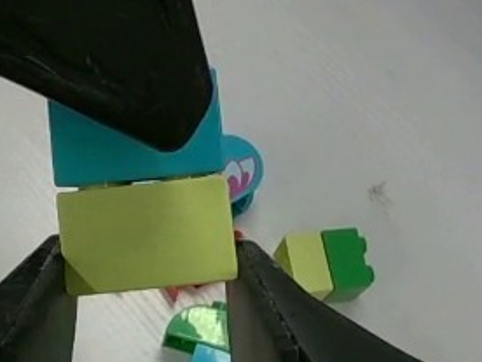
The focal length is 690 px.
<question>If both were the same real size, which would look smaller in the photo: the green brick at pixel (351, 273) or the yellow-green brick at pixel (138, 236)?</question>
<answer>The green brick.</answer>
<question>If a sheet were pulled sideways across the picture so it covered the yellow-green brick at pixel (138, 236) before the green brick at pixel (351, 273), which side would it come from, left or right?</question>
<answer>Left.</answer>
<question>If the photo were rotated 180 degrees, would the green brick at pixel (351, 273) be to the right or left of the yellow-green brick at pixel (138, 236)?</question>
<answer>Left.</answer>
